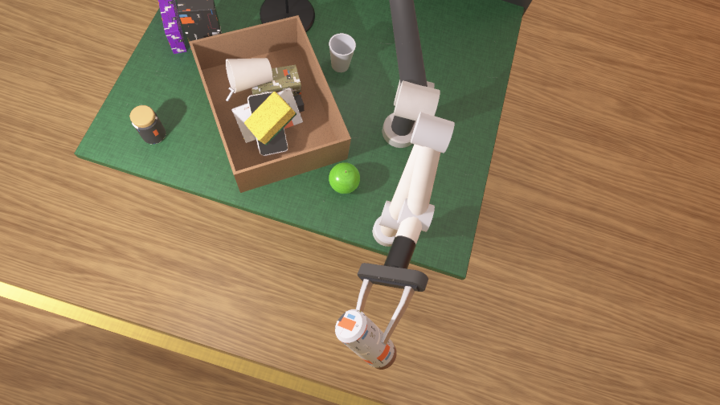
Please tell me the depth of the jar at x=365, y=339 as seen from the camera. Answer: 0.84 meters
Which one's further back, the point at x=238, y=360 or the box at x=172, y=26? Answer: the box at x=172, y=26
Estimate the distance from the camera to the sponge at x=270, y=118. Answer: 1.18 meters
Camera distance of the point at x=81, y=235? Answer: 1.89 meters
